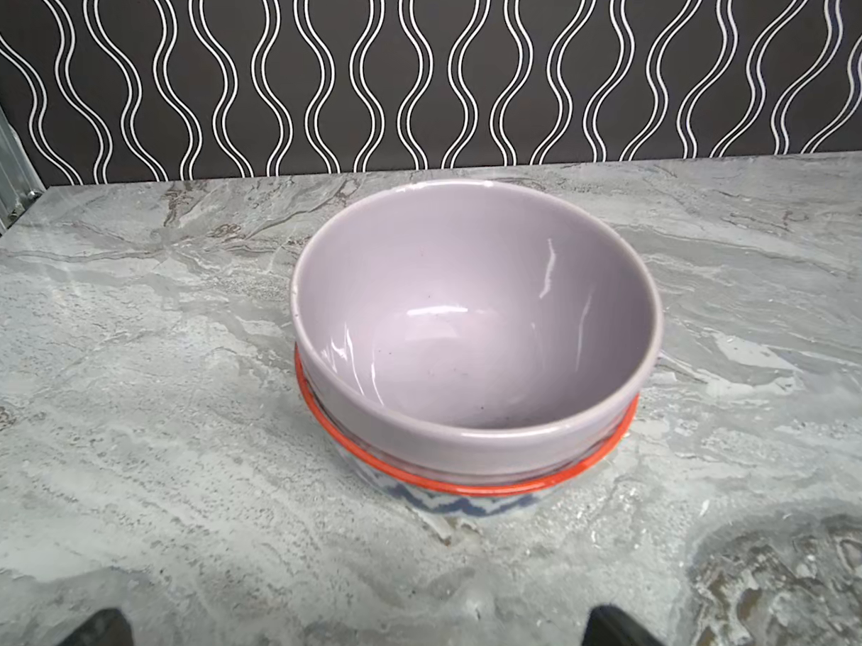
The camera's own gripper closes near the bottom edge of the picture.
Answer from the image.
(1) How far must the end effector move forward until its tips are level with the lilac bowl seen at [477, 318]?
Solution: 5.0 in.
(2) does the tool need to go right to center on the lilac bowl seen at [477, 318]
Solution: yes
